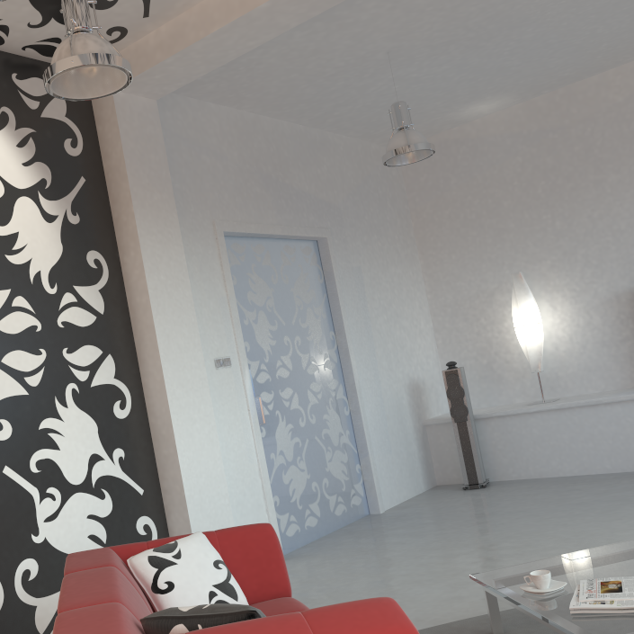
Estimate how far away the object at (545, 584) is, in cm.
316.5
